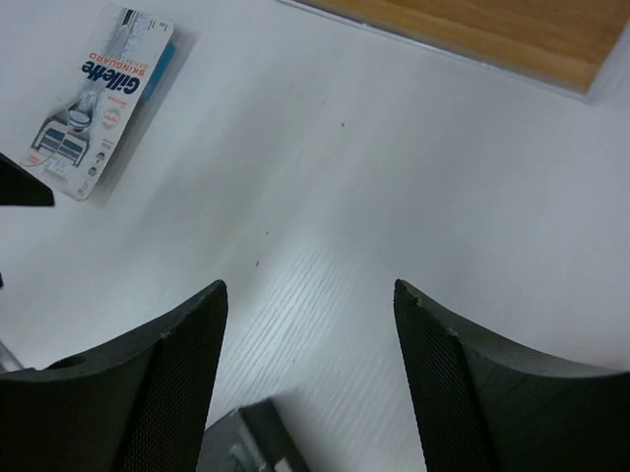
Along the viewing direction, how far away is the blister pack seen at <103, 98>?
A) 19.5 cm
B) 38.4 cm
B
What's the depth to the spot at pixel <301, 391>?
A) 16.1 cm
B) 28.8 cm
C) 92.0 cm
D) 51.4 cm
B
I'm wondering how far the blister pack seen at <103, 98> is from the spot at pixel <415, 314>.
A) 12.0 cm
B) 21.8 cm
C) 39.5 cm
C
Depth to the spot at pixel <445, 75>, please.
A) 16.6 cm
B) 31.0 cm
B
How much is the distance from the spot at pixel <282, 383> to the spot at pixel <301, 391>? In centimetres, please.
1.7 cm
